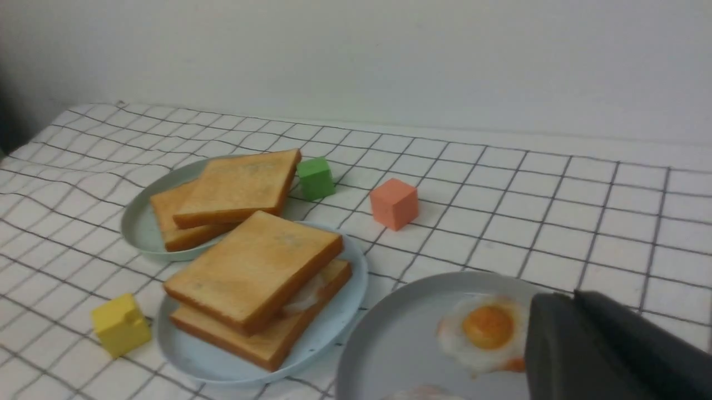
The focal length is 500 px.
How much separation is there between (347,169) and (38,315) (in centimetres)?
36.1

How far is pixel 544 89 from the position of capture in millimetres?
569

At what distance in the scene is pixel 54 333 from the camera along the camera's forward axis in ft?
1.578

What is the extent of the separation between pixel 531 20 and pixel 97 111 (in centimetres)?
78.1

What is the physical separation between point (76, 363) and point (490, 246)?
0.386 metres

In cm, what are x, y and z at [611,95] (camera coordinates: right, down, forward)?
(26.1, -12.2, 54.1)

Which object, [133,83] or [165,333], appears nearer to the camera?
[165,333]

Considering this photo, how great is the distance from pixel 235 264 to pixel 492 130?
0.358 metres

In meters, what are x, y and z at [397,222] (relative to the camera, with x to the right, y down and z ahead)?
(0.031, 0.013, 0.507)

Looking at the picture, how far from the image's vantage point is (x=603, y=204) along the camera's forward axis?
19.30 inches

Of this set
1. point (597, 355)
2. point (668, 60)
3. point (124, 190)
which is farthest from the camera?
point (124, 190)

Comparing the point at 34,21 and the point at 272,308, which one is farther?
the point at 34,21

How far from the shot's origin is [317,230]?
0.462 m

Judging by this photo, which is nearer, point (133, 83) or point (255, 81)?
point (255, 81)

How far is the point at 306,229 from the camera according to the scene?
0.468 metres

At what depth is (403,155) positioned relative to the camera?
0.624 metres

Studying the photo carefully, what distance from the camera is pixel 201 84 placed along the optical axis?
0.802 metres

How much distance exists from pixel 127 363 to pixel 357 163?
333 mm

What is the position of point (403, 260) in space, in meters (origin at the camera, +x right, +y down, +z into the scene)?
(0.034, 0.049, 0.477)

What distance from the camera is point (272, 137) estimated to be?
725 mm

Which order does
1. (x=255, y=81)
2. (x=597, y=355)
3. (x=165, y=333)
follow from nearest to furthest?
(x=597, y=355)
(x=165, y=333)
(x=255, y=81)

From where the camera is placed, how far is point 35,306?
518 mm

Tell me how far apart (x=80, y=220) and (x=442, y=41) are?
0.498 metres
